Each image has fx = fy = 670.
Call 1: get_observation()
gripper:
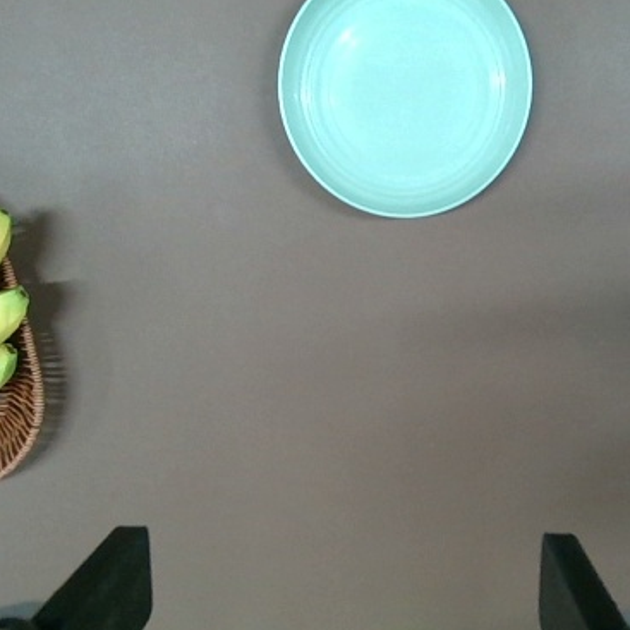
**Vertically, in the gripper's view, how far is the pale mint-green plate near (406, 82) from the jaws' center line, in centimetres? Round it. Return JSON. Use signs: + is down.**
{"down_cm": -22}

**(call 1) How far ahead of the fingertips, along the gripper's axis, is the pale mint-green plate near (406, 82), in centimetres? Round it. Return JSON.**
{"estimate_cm": 39}

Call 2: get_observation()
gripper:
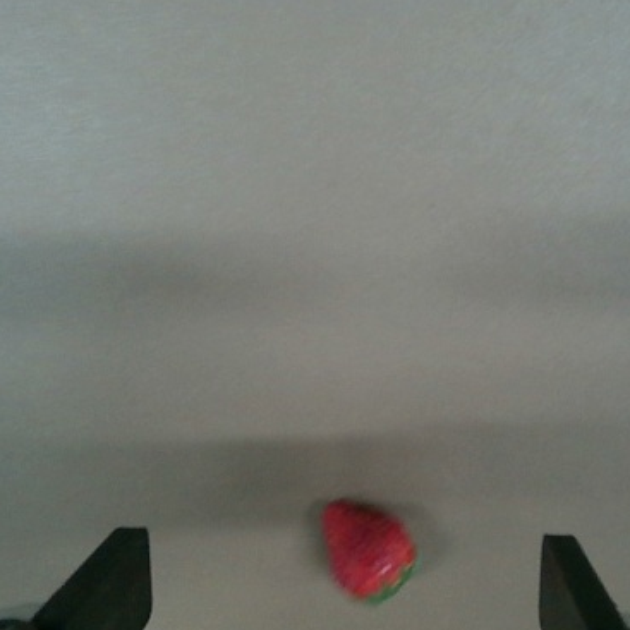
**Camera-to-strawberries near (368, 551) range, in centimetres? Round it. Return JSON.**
{"estimate_cm": 23}

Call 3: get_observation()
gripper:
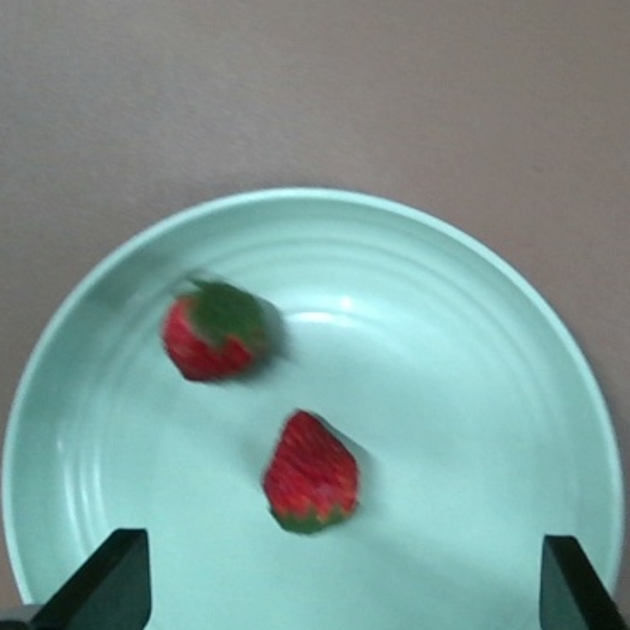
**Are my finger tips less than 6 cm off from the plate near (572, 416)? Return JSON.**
{"estimate": false}

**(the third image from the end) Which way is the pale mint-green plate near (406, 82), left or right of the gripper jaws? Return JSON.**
{"estimate": "right"}

